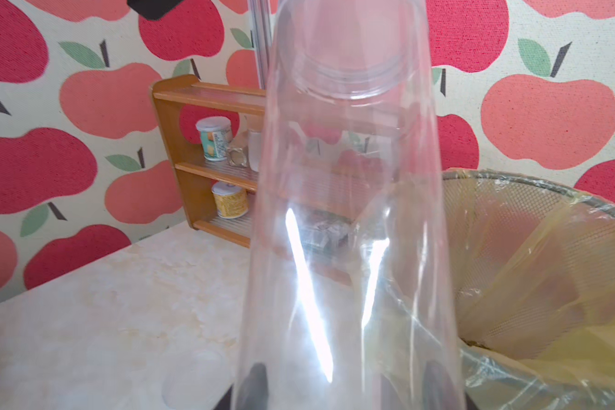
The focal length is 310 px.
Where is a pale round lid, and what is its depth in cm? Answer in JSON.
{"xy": [216, 122], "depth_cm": 66.6}
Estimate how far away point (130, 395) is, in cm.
42.3
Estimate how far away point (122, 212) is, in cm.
71.3
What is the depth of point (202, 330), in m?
0.51
